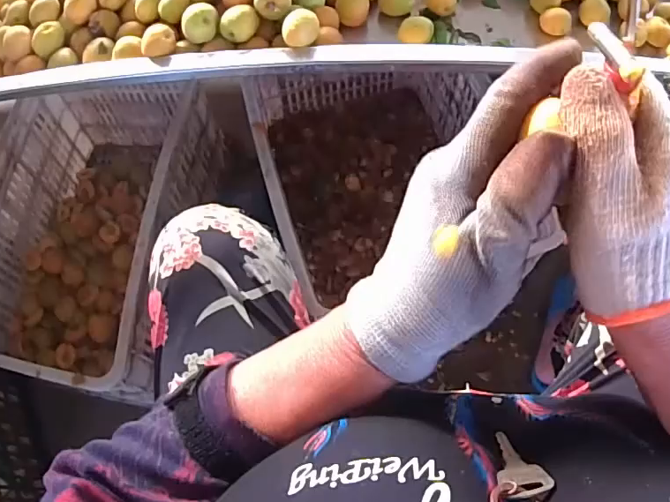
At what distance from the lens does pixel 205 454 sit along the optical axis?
10.10 inches

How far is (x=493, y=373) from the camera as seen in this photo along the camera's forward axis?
0.85 meters

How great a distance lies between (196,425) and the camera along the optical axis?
26.2 centimetres

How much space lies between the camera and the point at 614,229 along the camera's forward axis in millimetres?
191

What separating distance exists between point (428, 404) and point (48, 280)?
2.667ft

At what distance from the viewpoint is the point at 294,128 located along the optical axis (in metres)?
1.01

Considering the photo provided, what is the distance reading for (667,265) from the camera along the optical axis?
0.19 m

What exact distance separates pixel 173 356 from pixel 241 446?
0.24 m

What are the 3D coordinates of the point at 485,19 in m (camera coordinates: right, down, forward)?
(0.189, -0.307, 0.649)

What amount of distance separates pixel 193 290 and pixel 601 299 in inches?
14.24

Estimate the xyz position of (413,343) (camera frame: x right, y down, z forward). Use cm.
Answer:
(3.3, 4.0, 23.0)

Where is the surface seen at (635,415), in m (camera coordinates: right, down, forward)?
(0.150, 0.089, 0.240)

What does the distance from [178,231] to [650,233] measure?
1.353ft

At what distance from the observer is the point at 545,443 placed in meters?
0.24

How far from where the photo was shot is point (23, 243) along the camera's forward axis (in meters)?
0.84

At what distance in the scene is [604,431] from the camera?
233 millimetres
